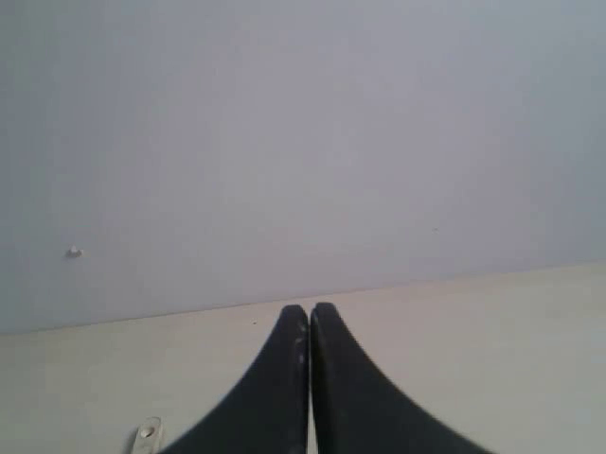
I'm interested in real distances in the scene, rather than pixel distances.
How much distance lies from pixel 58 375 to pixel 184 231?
24.6cm

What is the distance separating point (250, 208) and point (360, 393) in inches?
23.47

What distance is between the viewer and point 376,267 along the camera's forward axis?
67.3 cm

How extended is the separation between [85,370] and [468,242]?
0.539 meters

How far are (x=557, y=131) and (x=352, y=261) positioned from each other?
312mm

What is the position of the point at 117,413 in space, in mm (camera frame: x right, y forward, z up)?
(-200, 514, -224)

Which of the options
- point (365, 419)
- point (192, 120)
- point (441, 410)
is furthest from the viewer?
point (192, 120)

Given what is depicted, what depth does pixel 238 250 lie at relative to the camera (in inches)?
27.13

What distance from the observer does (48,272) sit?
735 millimetres

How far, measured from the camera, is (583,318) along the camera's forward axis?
0.533 metres

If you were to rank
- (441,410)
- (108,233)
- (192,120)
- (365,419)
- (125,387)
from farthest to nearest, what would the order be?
(108,233)
(192,120)
(125,387)
(441,410)
(365,419)

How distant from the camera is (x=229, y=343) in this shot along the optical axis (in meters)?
0.615

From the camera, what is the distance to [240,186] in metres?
0.657

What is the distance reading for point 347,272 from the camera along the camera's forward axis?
0.681 metres

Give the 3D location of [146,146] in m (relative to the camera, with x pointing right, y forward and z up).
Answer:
(-0.216, 0.652, 0.088)

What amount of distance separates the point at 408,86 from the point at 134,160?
386 mm

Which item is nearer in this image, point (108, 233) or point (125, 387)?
point (125, 387)

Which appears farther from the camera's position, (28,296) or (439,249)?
(28,296)

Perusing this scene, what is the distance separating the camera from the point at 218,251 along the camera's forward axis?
69.3 centimetres

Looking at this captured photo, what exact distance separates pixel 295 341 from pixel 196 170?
0.586 m

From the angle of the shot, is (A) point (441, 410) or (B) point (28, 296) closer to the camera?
(A) point (441, 410)

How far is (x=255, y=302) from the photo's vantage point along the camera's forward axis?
0.711 m

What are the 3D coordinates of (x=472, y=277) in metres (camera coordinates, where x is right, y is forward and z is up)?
(0.244, 0.667, -0.097)
